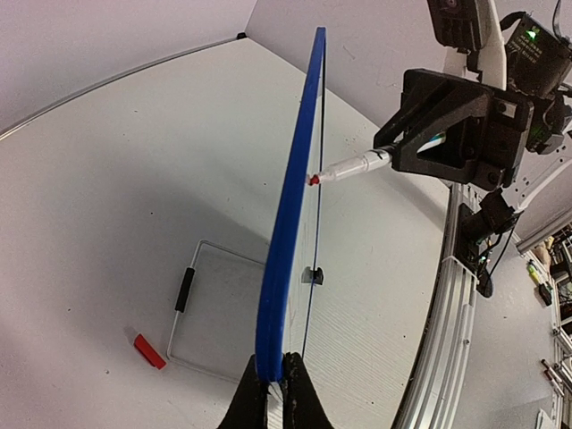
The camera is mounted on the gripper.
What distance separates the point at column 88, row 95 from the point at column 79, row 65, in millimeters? 60 millimeters
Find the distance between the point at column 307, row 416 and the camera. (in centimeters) 5.8 centimeters
